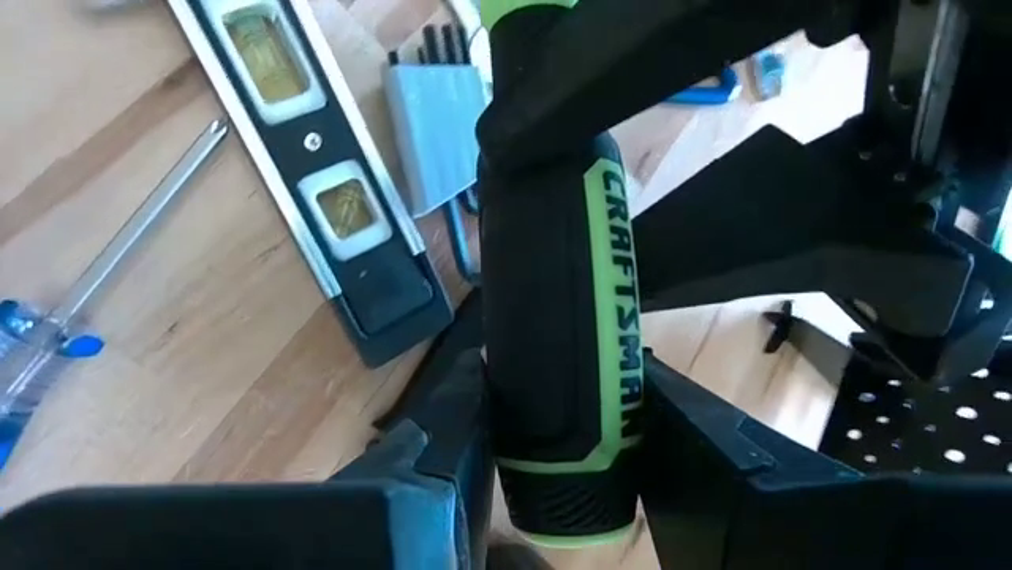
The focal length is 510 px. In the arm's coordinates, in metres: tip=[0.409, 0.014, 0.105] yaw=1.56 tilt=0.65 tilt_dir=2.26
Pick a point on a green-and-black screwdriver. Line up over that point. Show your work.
Green-and-black screwdriver: pixel (552, 271)
Where the gripper would land: (409, 345)
Offset right in the picture ≈ -0.020 m, ignoring height (the point only appears right of the landing spot because of the viewpoint)
Offset up in the picture ≈ 0.019 m
Picture right, in the arm's axes = (cos(yaw), sin(yaw)) = (cos(1.56), sin(1.56)) = (0.011, 1.000)
Picture up, in the arm's axes = (-sin(yaw), cos(yaw)) = (-1.000, 0.011)
Move = offset right × picture right + offset up × picture up = -0.020 × (0.011, 1.000) + 0.019 × (-1.000, 0.011) = (-0.019, -0.020) m
Target = tip + move = (0.409, 0.014) + (-0.019, -0.020) = (0.390, -0.006) m
Distance to move = √((-0.019)² + (-0.020)²) = 0.028 m
Lined up before moving (within 0.02 m)? 0.028 ≥ 0.02, so no
